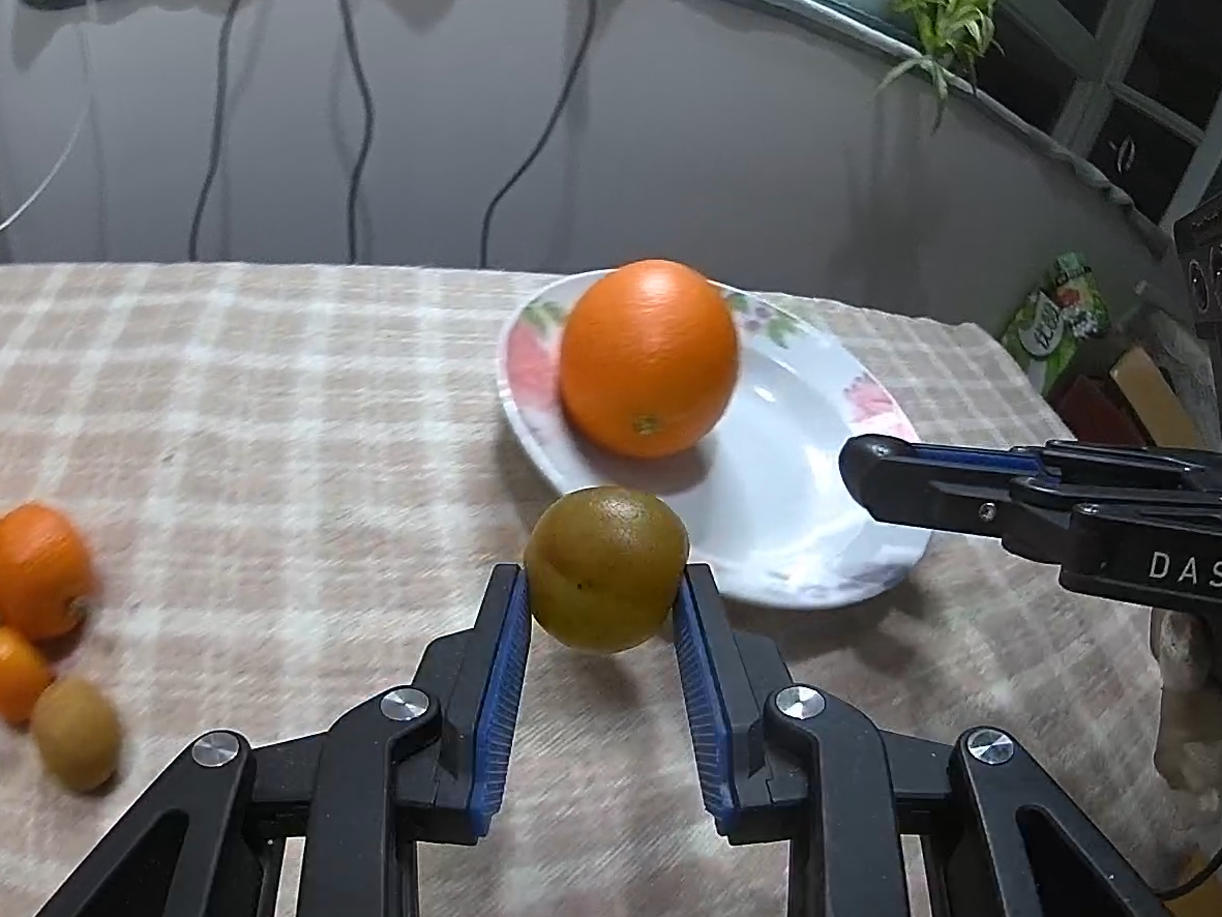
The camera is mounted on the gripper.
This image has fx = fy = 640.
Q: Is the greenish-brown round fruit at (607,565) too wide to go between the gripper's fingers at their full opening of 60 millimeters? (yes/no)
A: No
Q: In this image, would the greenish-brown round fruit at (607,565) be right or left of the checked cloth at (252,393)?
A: Right
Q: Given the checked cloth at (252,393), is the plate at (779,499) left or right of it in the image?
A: Right
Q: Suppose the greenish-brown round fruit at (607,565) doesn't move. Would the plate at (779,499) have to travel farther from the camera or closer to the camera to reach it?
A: Closer
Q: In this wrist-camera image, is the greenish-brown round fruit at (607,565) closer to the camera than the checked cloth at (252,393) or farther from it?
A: Closer
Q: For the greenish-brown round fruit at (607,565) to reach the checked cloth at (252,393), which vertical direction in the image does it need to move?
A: Up
